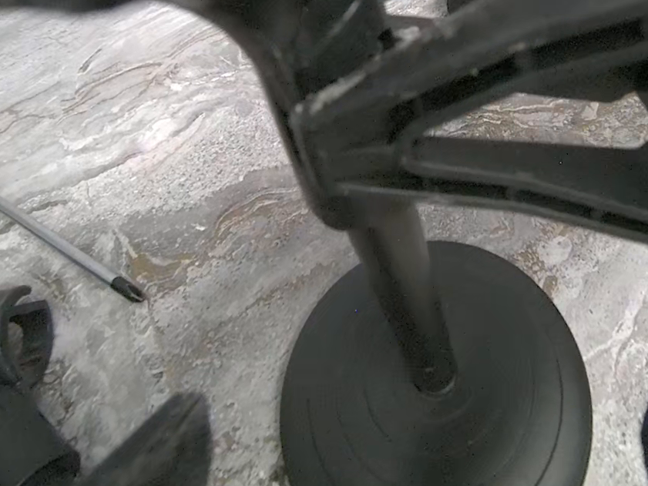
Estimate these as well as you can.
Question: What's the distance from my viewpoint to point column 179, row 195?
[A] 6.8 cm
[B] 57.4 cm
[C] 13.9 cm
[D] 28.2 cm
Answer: D

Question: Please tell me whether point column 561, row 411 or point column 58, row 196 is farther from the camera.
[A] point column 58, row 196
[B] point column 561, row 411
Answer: A

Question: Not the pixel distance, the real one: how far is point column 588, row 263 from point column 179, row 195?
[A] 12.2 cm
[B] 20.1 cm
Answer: B

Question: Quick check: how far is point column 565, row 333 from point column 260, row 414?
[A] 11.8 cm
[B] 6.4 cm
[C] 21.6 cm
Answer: A

